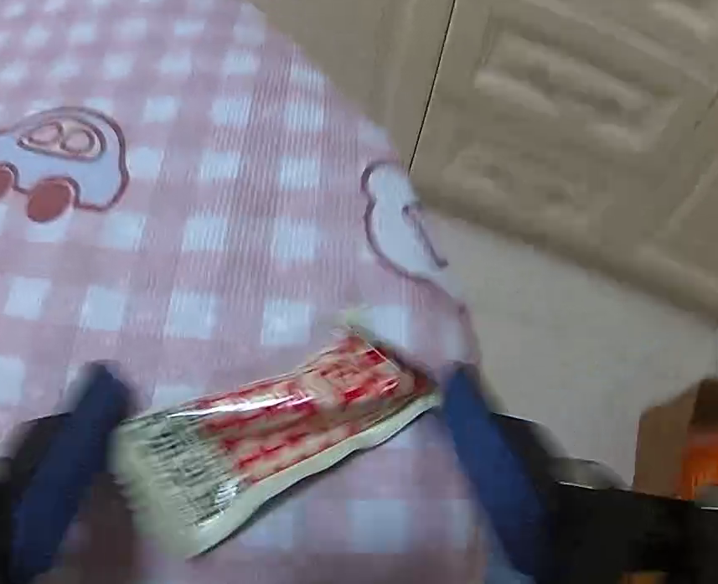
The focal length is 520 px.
Between the spot at (x=161, y=18) and the cardboard box at (x=666, y=442), the object deeper in the scene is the cardboard box at (x=666, y=442).
The depth of the spot at (x=164, y=578) is 4 inches.
The spot at (x=94, y=98) sits 6 inches from the camera.
Looking through the camera, the spot at (x=389, y=498) is about 4 inches away.
